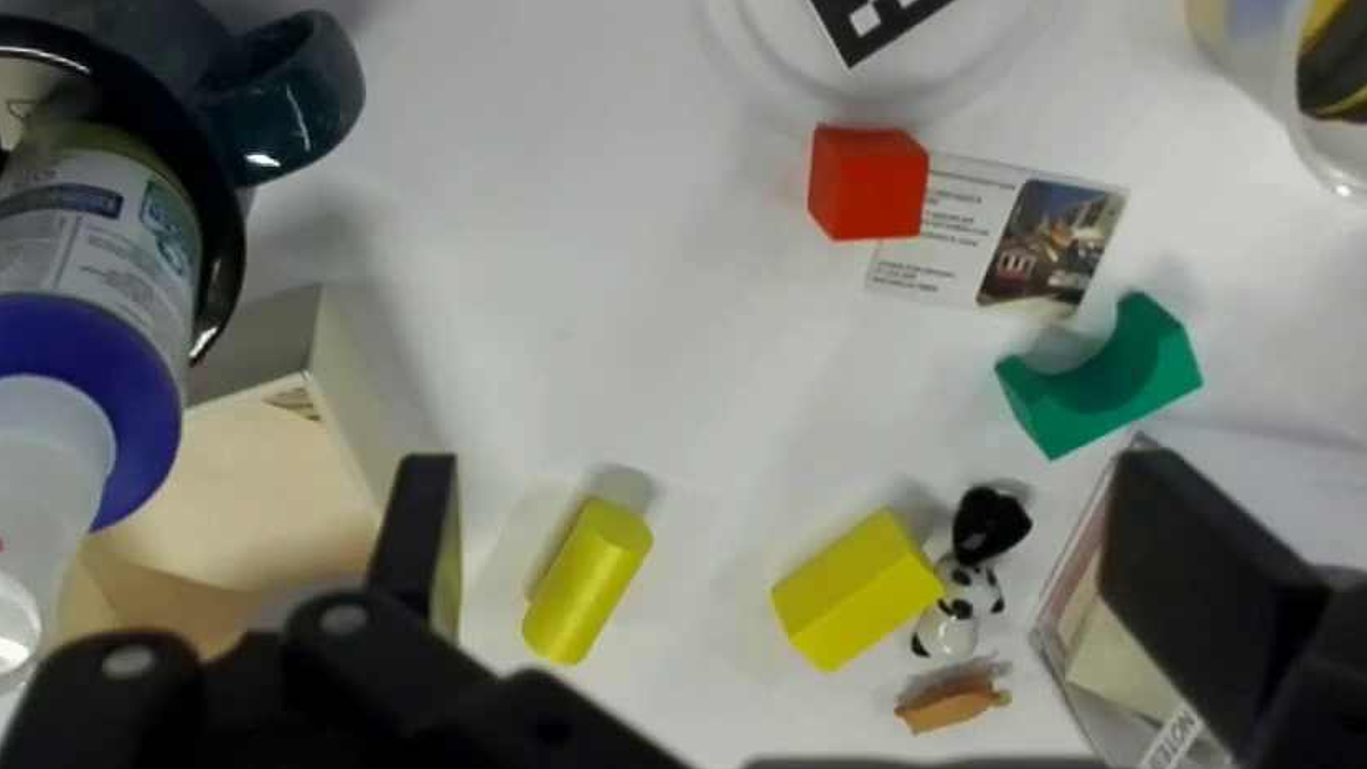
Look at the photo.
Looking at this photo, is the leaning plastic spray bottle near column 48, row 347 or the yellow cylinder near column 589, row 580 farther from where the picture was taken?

yellow cylinder

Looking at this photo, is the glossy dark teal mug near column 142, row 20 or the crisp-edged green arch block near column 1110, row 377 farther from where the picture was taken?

crisp-edged green arch block

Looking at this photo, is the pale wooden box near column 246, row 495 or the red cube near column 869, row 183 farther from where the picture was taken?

pale wooden box

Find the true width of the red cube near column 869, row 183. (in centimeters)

3.8

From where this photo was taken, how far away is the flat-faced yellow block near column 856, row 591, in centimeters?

47.3

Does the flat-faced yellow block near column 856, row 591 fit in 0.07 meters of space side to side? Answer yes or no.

yes

